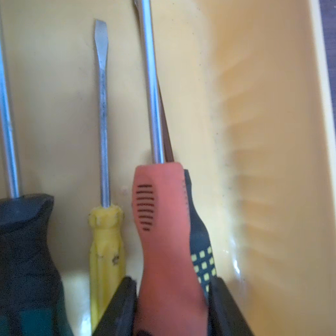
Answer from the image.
left/right shift for the storage box at (280, 114): 5.4 centimeters right.
end effector tip to the orange screwdriver at (162, 216) distance: 3.6 centimeters.
depth of the storage box at (280, 114): 10.7 centimeters.
